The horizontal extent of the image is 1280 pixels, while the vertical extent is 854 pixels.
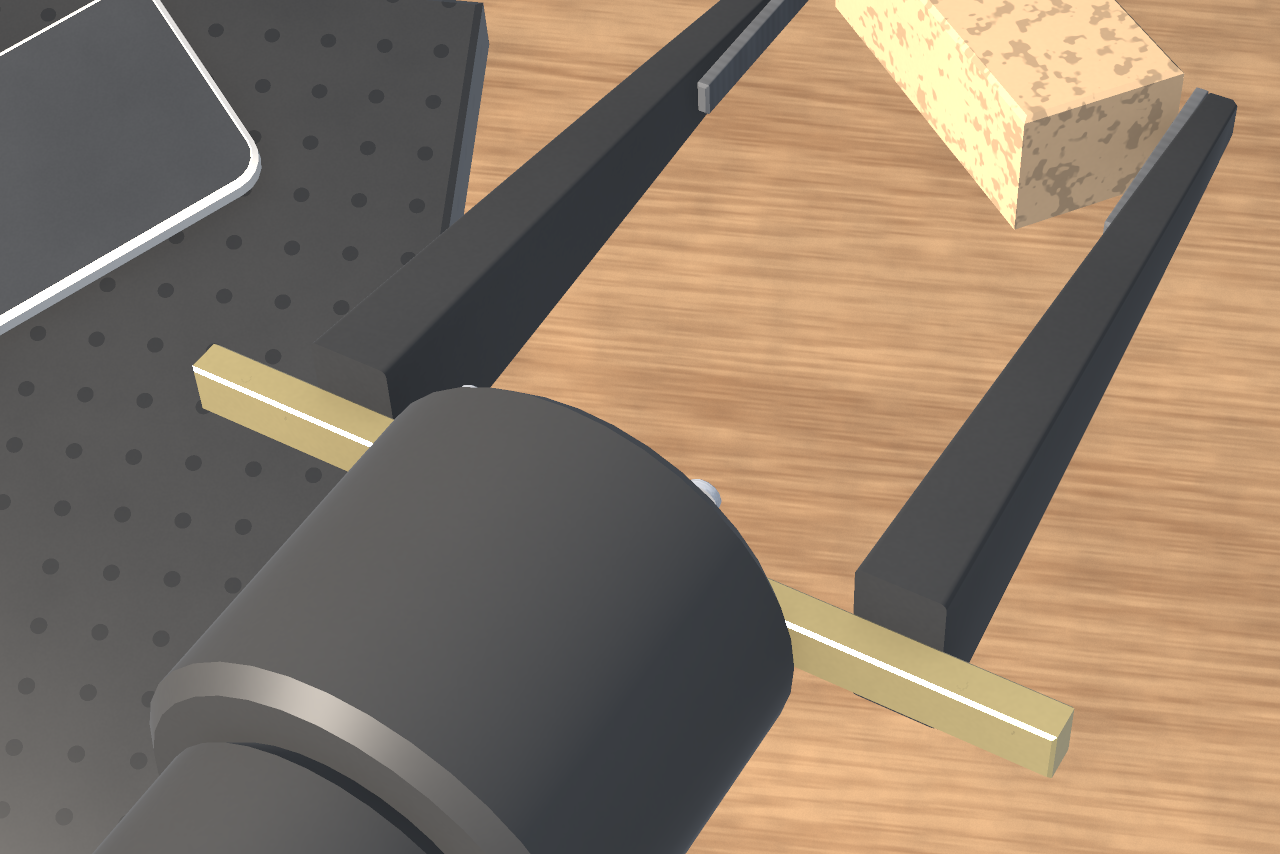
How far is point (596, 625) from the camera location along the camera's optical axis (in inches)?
11.31

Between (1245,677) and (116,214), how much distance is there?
1.09 meters

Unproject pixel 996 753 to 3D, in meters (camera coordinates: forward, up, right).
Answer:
(0.308, -0.041, 0.044)

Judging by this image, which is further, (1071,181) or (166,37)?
(166,37)

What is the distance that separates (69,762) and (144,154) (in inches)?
6.86

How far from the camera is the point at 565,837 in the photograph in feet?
0.91

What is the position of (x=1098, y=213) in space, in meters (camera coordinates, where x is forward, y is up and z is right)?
(1.734, 0.150, 0.322)

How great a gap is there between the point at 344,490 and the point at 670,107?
4.21 inches

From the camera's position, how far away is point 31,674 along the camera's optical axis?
0.66m

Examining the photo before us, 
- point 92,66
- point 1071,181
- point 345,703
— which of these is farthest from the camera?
point 92,66

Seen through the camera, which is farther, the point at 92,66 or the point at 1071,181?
the point at 92,66

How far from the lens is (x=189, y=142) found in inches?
27.74

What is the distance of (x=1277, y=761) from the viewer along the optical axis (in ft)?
5.24

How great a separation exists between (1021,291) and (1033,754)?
4.701ft

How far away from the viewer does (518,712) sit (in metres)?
0.28

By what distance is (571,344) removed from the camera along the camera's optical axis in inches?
67.15

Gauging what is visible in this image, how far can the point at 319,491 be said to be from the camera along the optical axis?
2.219 feet

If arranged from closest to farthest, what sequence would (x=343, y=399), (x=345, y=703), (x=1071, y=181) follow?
(x=345, y=703) < (x=343, y=399) < (x=1071, y=181)

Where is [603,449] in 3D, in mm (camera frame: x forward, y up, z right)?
(299, -3, -4)

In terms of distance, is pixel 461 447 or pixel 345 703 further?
pixel 461 447

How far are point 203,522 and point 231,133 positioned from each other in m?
0.11

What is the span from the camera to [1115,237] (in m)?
0.36

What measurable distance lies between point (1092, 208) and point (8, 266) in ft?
3.81
